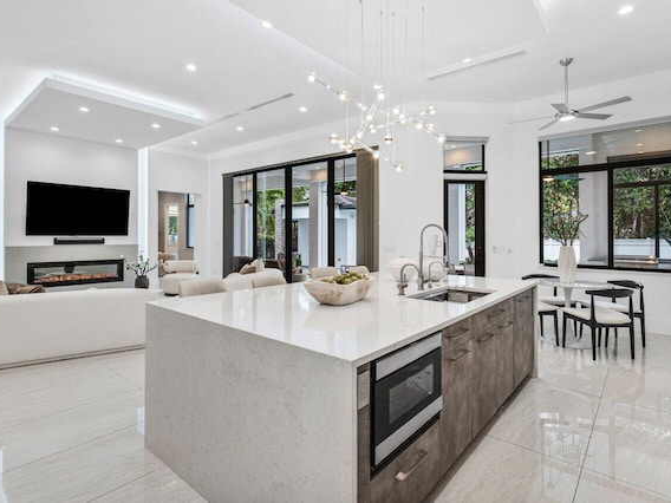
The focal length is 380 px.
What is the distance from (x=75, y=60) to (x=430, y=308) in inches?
197

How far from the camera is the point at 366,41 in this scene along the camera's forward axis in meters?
3.90

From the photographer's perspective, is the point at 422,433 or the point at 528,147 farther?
the point at 528,147

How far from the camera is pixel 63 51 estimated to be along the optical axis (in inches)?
166

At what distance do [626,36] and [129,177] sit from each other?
8.19 metres

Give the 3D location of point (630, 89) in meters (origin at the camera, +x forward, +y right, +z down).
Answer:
(5.12, 3.84, -2.12)

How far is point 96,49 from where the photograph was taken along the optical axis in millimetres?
4171

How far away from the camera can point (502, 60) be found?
455cm

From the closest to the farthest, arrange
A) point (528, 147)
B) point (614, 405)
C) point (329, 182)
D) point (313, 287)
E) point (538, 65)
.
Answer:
point (313, 287) < point (614, 405) < point (538, 65) < point (528, 147) < point (329, 182)

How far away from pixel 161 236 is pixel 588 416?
445 inches

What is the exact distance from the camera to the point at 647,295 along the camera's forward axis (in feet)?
16.7

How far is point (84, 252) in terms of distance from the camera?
733 cm

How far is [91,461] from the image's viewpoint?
6.72 feet

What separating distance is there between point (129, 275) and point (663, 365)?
28.0 feet

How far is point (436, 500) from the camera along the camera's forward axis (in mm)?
1780

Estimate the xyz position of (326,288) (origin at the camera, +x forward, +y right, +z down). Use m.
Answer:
(2.11, -0.05, 0.21)

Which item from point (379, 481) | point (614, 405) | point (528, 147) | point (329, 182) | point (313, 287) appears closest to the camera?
point (379, 481)

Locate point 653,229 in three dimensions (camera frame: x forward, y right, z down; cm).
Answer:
(517, 418, -29)

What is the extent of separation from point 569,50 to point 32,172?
27.1 feet

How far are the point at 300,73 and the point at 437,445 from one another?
4.57 metres

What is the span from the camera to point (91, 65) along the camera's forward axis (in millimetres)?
4567

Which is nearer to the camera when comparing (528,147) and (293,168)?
(528,147)
